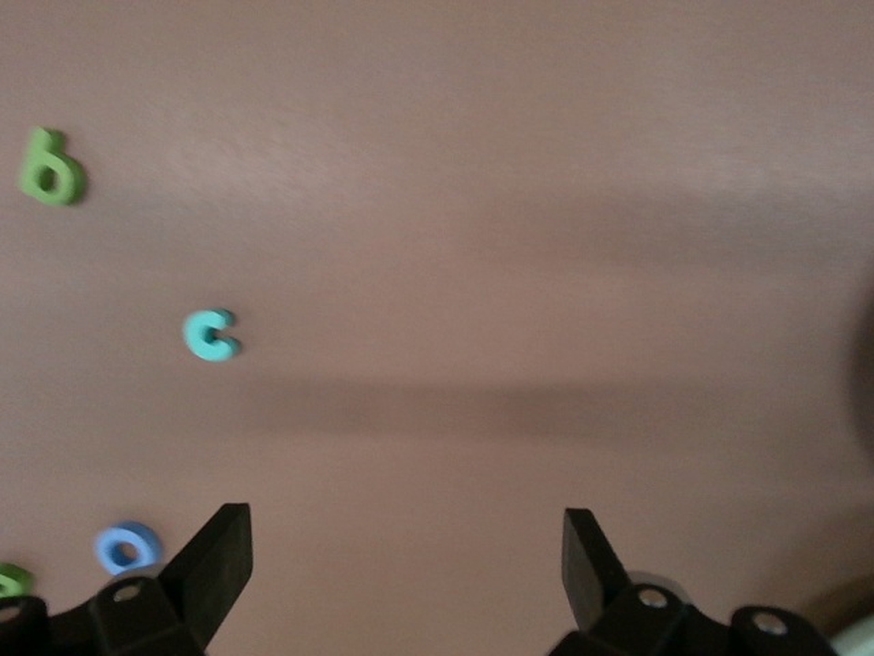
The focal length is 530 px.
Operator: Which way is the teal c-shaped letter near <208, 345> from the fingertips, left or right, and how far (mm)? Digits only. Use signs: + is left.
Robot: +104
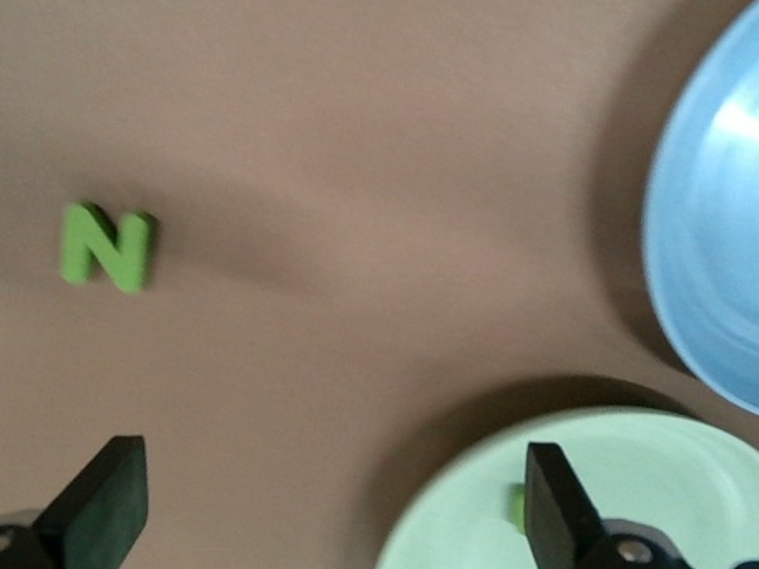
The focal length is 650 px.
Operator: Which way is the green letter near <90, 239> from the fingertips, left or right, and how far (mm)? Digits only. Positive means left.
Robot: +98
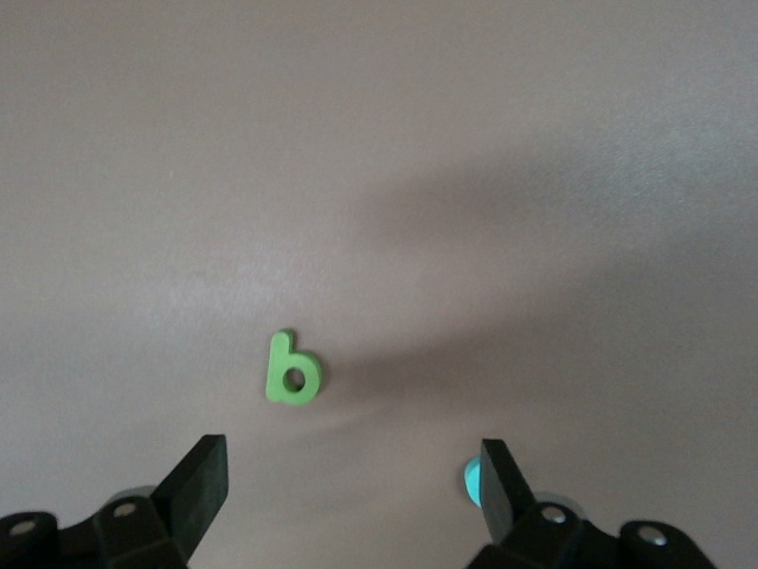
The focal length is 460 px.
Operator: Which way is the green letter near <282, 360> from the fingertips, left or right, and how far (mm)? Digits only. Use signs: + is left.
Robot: +36
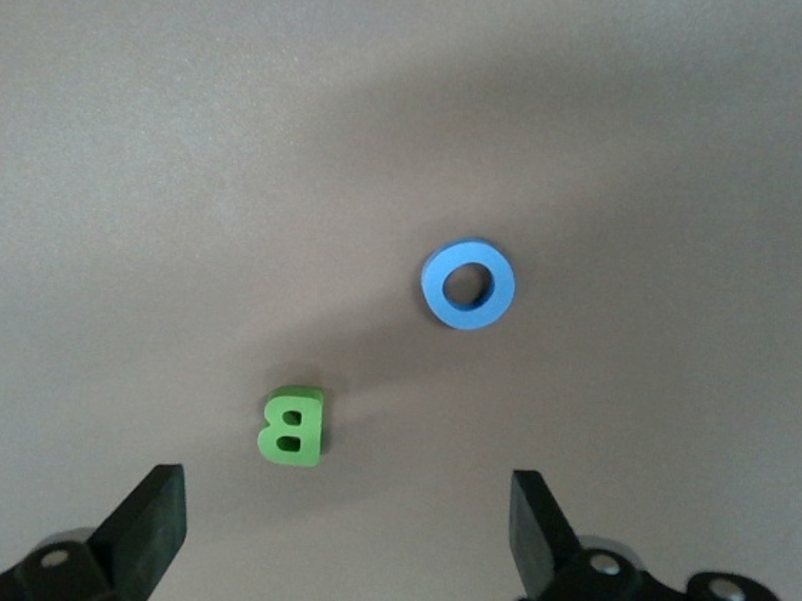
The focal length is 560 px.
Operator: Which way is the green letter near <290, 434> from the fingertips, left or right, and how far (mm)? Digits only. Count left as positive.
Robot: +26
